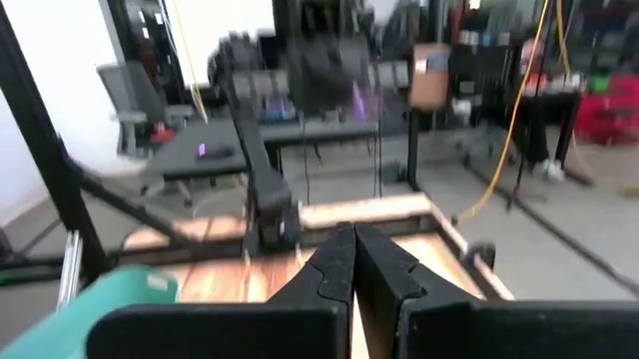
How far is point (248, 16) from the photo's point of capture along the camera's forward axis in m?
2.857

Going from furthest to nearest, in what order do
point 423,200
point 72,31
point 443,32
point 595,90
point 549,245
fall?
point 443,32 > point 72,31 > point 595,90 > point 549,245 > point 423,200

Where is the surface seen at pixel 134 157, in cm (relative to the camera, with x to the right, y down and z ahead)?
(-153.3, -17.5, 256.5)

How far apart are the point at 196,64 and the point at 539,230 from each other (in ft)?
9.851

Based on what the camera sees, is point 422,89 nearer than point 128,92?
Yes

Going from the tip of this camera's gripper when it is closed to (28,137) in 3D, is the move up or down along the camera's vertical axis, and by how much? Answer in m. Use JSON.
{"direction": "up", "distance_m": 0.089}

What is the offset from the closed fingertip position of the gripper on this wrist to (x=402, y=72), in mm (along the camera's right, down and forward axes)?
(69, -129, 225)

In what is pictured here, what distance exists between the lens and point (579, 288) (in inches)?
64.86

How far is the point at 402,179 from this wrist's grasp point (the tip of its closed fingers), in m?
2.881

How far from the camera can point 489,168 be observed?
307.8 centimetres

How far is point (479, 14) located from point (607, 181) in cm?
199.0

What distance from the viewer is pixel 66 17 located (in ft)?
8.990

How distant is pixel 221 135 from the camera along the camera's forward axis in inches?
51.96

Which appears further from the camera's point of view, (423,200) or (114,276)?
(423,200)

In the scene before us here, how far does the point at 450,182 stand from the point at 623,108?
204.6 cm

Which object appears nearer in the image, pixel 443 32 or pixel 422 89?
pixel 422 89

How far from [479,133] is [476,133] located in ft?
0.103

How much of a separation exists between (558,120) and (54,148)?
362.4 cm

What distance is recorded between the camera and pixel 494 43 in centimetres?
204.7

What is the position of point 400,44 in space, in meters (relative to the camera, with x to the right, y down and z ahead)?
(0.075, -0.135, 0.323)

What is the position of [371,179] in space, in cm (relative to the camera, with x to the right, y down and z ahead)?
(41.8, 0.0, 292.8)

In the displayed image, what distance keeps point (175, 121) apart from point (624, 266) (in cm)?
336.2

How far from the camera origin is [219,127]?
143.6cm

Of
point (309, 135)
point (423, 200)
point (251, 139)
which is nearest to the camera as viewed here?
point (251, 139)

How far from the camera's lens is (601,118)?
3.346 meters

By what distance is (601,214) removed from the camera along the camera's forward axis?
224.7 cm

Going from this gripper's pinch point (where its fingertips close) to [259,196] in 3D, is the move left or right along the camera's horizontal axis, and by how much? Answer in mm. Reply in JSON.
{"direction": "left", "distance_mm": 141}
